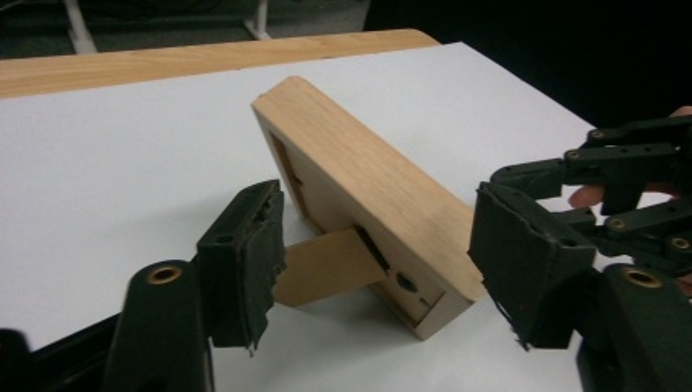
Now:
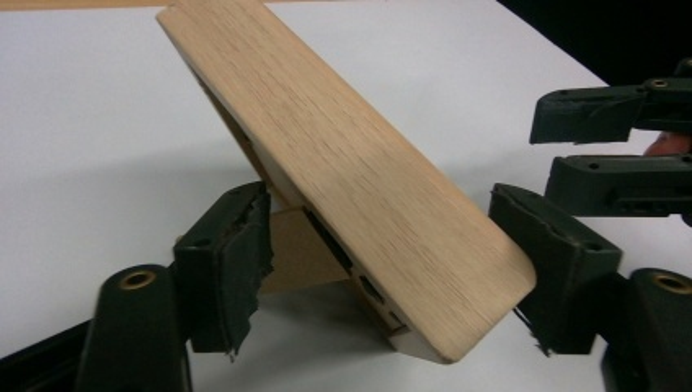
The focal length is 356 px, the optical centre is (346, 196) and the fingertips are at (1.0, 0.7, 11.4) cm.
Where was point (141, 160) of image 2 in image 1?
[196, 204]
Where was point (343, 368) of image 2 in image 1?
[373, 357]
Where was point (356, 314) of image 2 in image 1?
[386, 316]
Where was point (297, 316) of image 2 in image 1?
[335, 318]
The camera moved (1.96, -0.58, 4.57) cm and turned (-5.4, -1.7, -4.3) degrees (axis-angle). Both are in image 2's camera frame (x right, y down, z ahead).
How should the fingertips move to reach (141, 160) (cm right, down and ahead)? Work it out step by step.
Same point in image 1: (196, 204)
Lens distortion: small
With the camera's turn undone = (196, 204) rotated by (5.4, 1.7, 4.3) degrees = (209, 160)
Disparity in x = 209 - 141 = 68 px
Pixels from centre = 209 - 346 = -137 px
Depth = (focal length × move right - pixels from centre × move ahead) / disparity = (356 × 1.96 - (-137) × 4.57) / 68 = (697.76 - (-626.09)) / 68 = 1323.85 / 68 = 19.5 cm
Right of the camera = (x - centre x) × depth / focal length = (141 - 346) × 19.5 / 356 = -11.2 cm
Down from the camera = (y - centre y) × depth / focal length = (160 - 196) × 19.5 / 356 = -2.0 cm
From the fingertips = (right, down, depth) - fingertips = (-11.2, -2.0, 19.5) - (1.0, 0.7, 11.4) = (-12.2, -2.7, 8.1) cm
Between the fingers? no
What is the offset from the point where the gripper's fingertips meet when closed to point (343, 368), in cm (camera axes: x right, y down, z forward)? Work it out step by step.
Same point in image 1: (373, 357)
Lens distortion: small
With the camera's turn undone = (373, 357) rotated by (5.4, 1.7, 4.3) degrees = (372, 320)
Disparity in y = 320 - 368 = -48 px
Pixels from centre = 320 - 196 = 124 px
Depth = (focal length × move down - pixels from centre × move ahead) / disparity = (356 × (-0.58) - 124 × 4.57) / (-48) = (-206.48 - 566.68) / (-48) = -773.16 / (-48) = 16.1 cm
Right of the camera = (x - centre x) × depth / focal length = (343 - 346) × 16.1 / 356 = -0.1 cm
Down from the camera = (y - centre y) × depth / focal length = (368 - 196) × 16.1 / 356 = 7.8 cm
From the fingertips = (right, down, depth) - fingertips = (-0.1, 7.8, 16.1) - (1.0, 0.7, 11.4) = (-1.1, 7.1, 4.7) cm
Between the fingers? no
